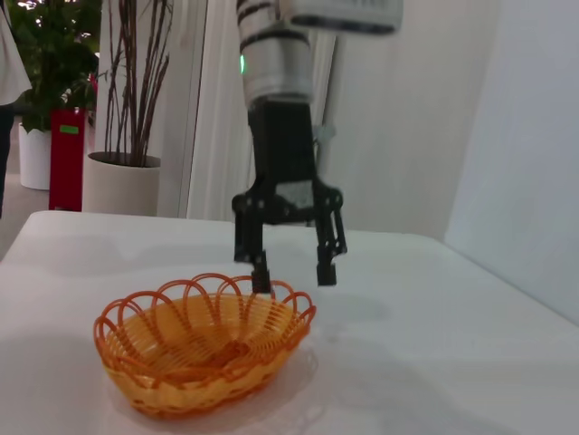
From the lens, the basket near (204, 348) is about 417 mm away.
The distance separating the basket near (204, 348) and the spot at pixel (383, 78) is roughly 1108 mm.
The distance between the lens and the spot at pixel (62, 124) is 2806 mm.
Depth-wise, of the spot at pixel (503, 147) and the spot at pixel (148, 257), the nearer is the spot at pixel (148, 257).
